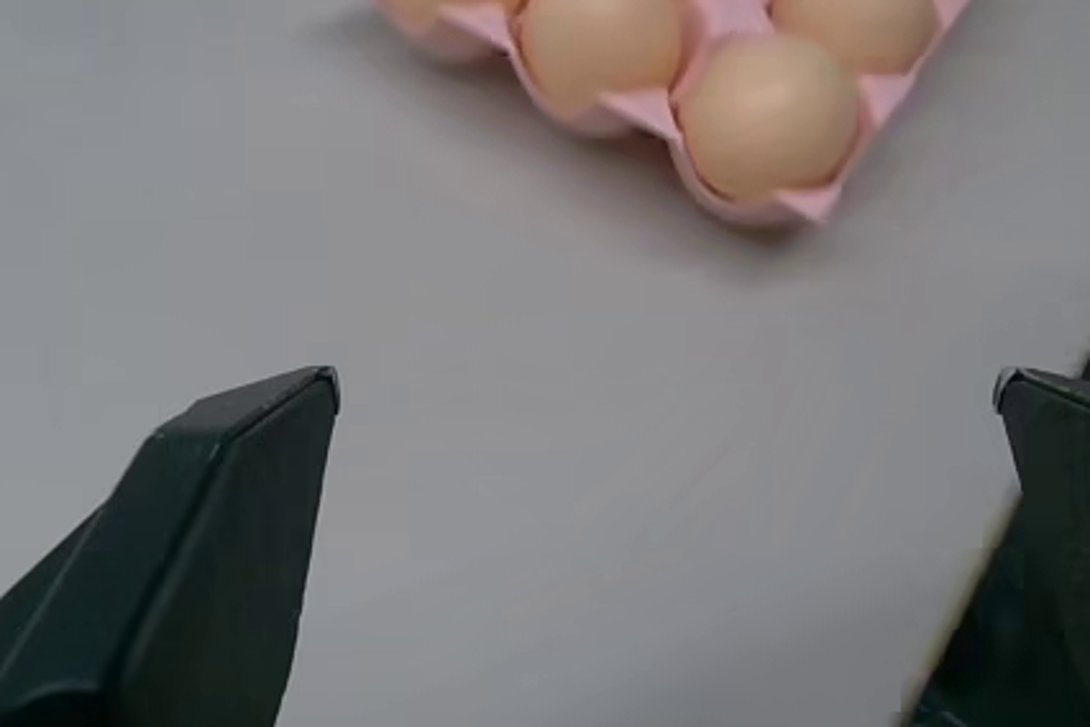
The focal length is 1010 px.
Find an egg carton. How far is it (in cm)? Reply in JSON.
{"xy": [466, 34], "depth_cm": 24.0}
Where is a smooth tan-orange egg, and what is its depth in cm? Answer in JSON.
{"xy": [768, 111], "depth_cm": 21.7}
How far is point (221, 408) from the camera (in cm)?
8.4
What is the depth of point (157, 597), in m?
0.063
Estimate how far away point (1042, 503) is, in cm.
9.6
